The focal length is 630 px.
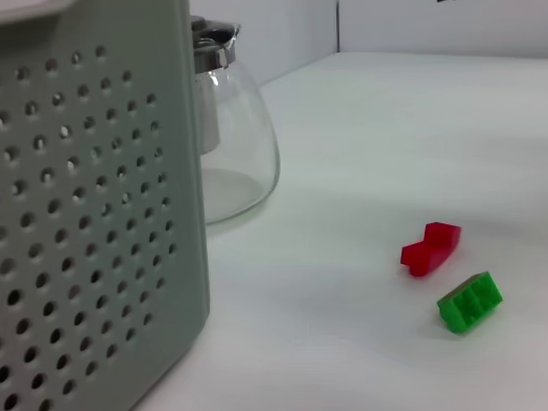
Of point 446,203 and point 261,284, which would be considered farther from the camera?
point 446,203

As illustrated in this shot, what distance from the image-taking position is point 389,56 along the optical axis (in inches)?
32.86

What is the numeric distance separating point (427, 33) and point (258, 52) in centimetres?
24.5

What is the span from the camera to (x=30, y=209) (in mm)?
189

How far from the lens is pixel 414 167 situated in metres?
0.477

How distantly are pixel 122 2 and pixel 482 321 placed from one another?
0.209 metres

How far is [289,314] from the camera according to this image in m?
0.314

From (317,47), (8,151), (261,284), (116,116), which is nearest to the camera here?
(8,151)

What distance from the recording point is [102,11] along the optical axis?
7.90 inches

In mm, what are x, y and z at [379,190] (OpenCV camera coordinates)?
(74, -11, 443)

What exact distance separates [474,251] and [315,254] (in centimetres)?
8.8

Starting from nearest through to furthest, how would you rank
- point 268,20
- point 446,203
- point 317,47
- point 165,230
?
point 165,230
point 446,203
point 268,20
point 317,47

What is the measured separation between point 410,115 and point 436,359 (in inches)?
14.22

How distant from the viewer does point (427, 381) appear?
263 millimetres

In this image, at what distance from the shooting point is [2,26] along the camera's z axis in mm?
170

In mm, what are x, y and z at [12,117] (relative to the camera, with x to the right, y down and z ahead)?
(-73, -25, 178)

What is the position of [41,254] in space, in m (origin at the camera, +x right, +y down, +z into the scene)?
(-0.071, 0.015, 0.194)

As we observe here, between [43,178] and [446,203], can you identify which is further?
[446,203]

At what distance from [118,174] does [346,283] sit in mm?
158

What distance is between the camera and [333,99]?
26.32 inches

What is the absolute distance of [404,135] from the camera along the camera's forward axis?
0.546 m

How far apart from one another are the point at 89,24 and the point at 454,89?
535 millimetres

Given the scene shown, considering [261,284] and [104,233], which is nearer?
[104,233]
